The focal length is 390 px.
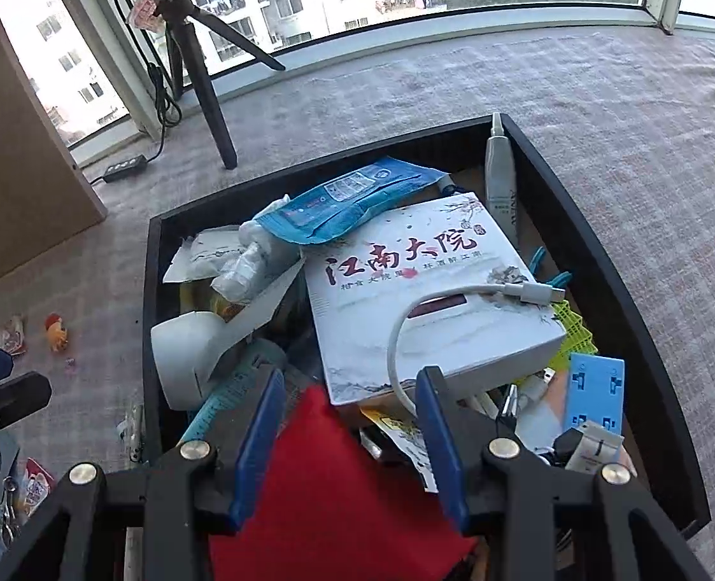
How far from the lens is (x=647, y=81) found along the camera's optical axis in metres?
0.355

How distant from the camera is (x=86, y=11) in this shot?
0.252 meters

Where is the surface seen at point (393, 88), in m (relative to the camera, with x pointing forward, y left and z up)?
(0.392, -0.041, 0.223)

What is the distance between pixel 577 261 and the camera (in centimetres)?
23.5

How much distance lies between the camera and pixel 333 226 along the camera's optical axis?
0.723ft

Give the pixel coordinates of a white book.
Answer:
[430,289]

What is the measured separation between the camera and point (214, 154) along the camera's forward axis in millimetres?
385

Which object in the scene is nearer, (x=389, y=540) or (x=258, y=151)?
(x=389, y=540)

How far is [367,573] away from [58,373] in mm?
335

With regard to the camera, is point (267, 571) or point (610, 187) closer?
point (267, 571)

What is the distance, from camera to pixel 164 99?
1.086 ft

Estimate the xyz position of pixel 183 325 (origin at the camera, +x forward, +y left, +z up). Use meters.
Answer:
(0.207, 0.099, -0.021)

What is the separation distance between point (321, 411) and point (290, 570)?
7.1 centimetres

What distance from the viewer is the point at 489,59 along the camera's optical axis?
0.401 metres

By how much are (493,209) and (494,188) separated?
0.017m

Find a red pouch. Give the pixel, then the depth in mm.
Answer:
(341,524), 132 mm

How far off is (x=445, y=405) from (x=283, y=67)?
0.454 m

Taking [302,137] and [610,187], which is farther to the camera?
[302,137]

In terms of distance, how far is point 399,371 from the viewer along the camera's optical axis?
16.8 cm
